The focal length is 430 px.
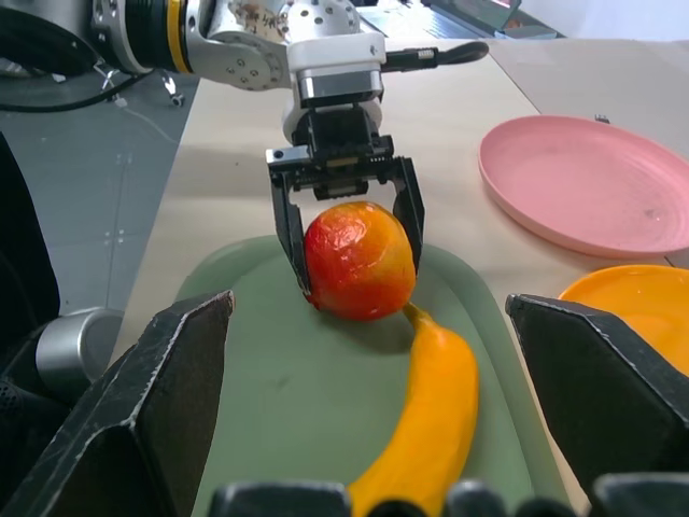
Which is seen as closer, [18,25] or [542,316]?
[542,316]

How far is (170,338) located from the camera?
69 millimetres

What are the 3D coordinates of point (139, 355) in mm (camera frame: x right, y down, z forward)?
(-31, 15, 66)

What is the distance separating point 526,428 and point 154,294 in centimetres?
23.7

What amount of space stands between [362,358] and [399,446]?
6.3cm

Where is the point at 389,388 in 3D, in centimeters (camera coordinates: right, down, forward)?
(2.7, 7.2, 23.4)

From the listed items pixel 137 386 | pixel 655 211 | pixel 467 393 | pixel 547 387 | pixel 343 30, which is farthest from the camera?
pixel 655 211

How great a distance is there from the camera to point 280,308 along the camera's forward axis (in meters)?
0.266

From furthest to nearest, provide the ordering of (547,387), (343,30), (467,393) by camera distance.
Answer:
(343,30) → (467,393) → (547,387)

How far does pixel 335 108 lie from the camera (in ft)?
0.783

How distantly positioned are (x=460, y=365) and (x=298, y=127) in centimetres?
16.2

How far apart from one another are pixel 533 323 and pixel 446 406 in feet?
0.405

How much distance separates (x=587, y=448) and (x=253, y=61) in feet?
0.957

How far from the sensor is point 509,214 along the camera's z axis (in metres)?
0.345

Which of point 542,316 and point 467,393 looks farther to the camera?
point 467,393

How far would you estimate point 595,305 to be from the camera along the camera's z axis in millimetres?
276

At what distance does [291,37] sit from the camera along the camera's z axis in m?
0.267

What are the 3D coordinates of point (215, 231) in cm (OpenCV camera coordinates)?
(-9.3, -2.0, 31.9)

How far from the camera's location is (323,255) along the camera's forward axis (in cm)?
22.8

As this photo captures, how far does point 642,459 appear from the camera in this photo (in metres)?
0.062

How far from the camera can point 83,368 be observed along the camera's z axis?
0.305 metres

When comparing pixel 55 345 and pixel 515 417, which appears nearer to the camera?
pixel 515 417

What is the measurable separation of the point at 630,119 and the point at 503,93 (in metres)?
0.151
